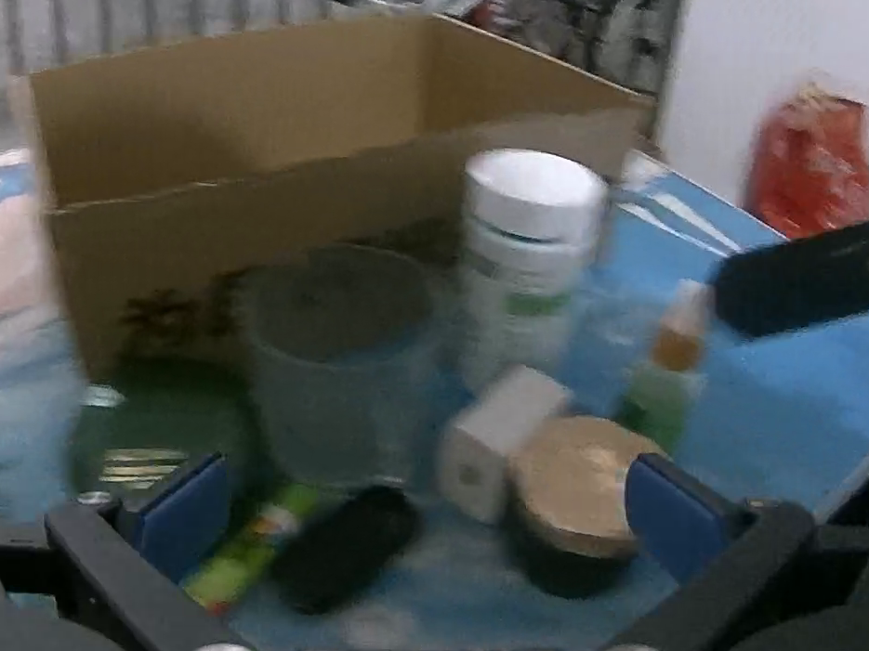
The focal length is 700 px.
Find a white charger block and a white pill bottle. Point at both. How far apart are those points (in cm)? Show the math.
White charger block: pixel (480, 438), depth ≈ 25.0 cm
White pill bottle: pixel (533, 208), depth ≈ 26.1 cm
Gap in the image plane ≈ 8.7 cm
Depth gap = 26.1 − 25.0 = 1.1 cm
Straight-line distance = √(gap in the image plane² + depth gap²) = √(8.7² + 1.1²) = 8.8 cm
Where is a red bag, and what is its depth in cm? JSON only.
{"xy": [811, 170], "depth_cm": 125.2}
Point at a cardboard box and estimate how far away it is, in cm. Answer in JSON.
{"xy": [197, 162], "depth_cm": 48.2}
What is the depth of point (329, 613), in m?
0.232
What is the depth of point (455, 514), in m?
0.275
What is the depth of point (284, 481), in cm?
27.0
